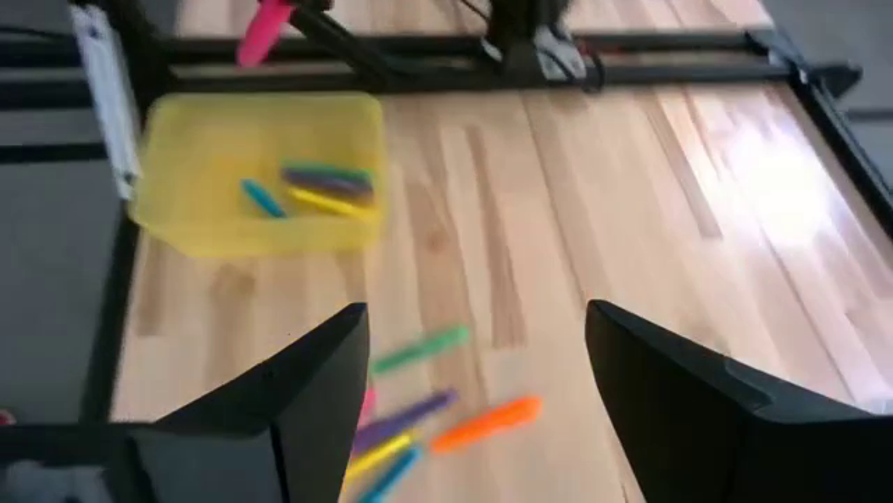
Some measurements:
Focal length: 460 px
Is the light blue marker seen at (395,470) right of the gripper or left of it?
left

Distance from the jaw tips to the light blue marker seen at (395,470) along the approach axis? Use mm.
151 mm

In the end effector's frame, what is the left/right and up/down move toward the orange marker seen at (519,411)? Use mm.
48 mm right; 185 mm down

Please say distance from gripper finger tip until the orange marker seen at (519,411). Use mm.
268 mm

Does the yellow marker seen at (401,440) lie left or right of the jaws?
left

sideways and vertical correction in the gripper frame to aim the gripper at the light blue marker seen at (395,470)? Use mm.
45 mm left; 205 mm down

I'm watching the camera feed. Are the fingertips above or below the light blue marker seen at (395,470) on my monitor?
above

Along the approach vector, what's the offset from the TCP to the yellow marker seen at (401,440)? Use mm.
166 mm

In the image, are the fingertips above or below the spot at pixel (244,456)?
above

